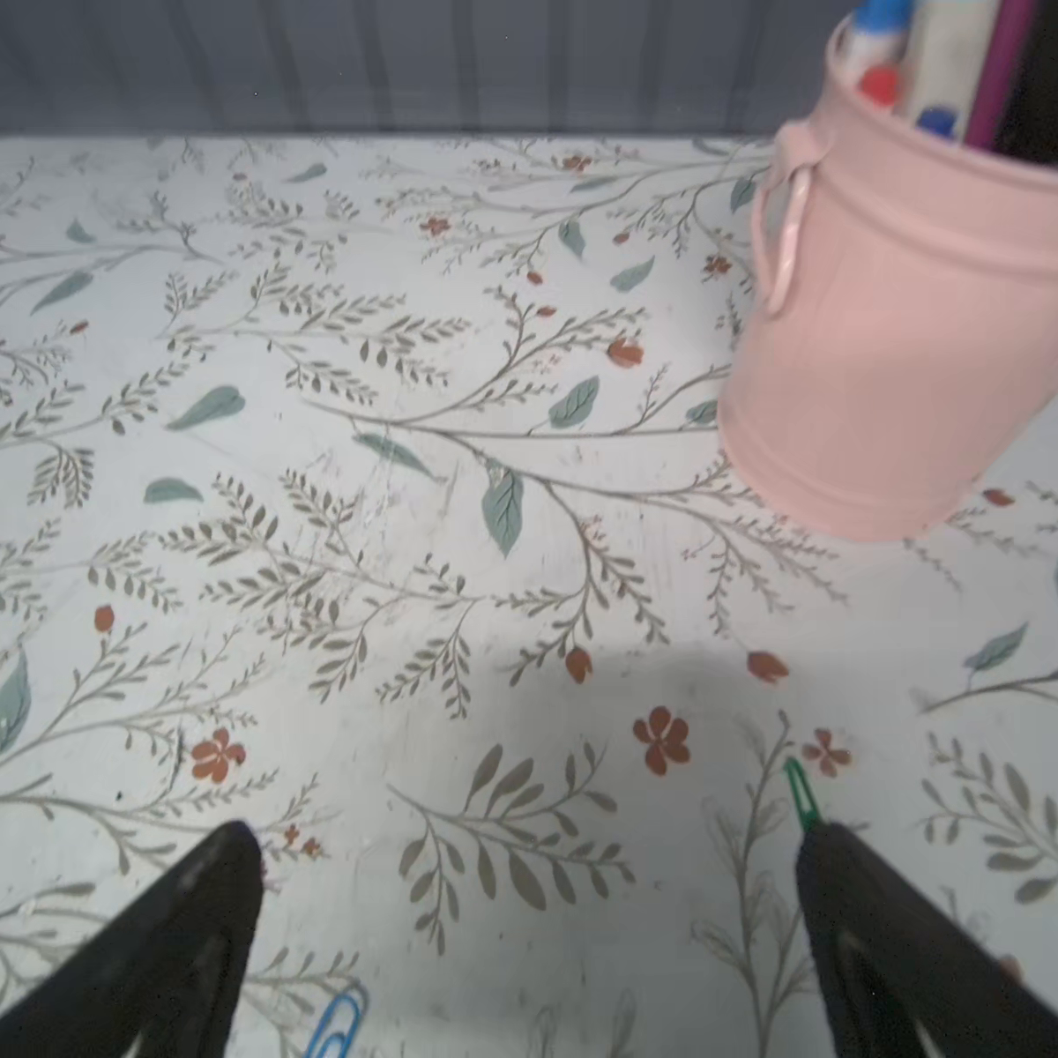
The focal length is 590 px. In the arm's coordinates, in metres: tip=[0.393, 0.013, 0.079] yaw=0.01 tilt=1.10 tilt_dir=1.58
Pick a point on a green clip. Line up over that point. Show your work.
Green clip: at (794, 769)
Spot straight below the gripper: (538, 905)
Gap right in the picture ≈ 0.071 m
Gap up in the picture ≈ 0.030 m
Picture right, in the arm's axes = (cos(yaw), sin(yaw)) = (cos(0.01), sin(0.01)) = (1.000, 0.010)
Picture up, in the arm's axes = (-sin(yaw), cos(yaw)) = (-0.010, 1.000)
Move = gap right · picture right + gap up · picture up = 0.071 · (1.000, 0.010) + 0.030 · (-0.010, 1.000) = (0.071, 0.031) m
New position = tip + move = (0.393, 0.013) + (0.071, 0.031) = (0.464, 0.044) m
Distance to move = √(0.071² + 0.031²) = 0.077 m
Lined up to begin with (within 0.02 m)? 0.077 ≥ 0.02, so no
